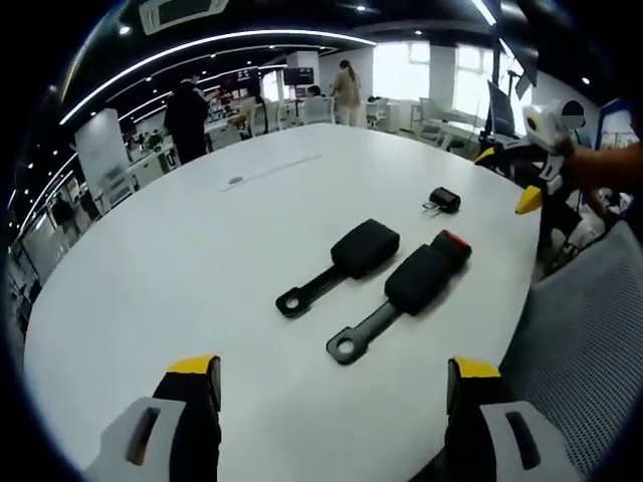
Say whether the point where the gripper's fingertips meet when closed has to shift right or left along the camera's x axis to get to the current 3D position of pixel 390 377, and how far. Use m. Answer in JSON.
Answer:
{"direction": "right", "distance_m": 0.048}

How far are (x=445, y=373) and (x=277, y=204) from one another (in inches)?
13.29

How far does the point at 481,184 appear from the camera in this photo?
0.42m

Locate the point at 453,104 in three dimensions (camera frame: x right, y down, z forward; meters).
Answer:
(2.020, -2.479, 2.385)

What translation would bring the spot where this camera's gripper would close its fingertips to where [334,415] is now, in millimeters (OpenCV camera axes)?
(0, 67, 19)

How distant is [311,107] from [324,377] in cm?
357.1

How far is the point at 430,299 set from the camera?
194mm

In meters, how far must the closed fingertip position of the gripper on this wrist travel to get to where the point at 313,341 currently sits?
0.07

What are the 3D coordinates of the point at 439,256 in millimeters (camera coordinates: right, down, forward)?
(118, 0, 209)

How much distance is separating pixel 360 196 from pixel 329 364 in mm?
279

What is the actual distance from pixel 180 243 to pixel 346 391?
325 mm

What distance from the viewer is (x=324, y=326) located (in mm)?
193

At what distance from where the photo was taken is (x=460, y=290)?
0.21 metres

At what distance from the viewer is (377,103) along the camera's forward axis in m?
3.07

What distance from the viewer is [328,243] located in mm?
274

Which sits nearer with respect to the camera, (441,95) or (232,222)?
(232,222)

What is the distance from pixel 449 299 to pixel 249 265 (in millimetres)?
239

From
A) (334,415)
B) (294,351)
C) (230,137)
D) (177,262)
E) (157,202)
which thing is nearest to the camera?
(334,415)

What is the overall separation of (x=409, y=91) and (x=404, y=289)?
13.671ft

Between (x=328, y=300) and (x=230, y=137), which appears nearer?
(x=328, y=300)

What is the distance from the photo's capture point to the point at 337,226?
0.30 meters

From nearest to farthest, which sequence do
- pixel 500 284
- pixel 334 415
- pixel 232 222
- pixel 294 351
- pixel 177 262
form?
pixel 334 415, pixel 294 351, pixel 500 284, pixel 177 262, pixel 232 222

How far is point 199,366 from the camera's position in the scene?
0.249 ft

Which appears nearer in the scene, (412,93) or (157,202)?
(157,202)

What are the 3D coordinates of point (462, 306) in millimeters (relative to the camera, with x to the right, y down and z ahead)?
(146, 56, 197)

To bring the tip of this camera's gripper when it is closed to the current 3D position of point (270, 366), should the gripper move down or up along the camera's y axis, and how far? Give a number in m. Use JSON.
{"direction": "down", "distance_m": 0.039}

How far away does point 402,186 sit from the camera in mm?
386
